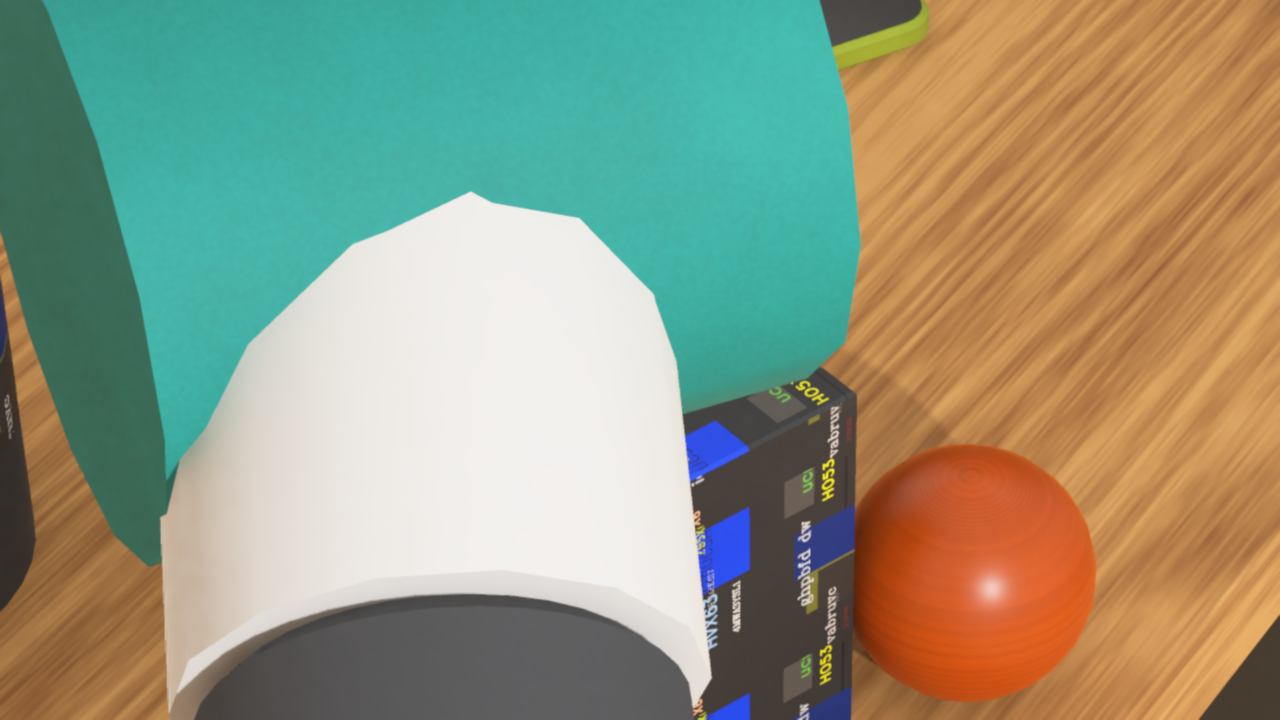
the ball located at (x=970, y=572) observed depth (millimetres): 940
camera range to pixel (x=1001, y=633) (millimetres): 943
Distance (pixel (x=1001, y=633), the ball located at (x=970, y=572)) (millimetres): 15
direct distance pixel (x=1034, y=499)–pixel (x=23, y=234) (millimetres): 462
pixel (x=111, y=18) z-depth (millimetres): 468
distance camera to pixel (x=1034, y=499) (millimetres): 949
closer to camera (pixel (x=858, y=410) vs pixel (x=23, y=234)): pixel (x=23, y=234)
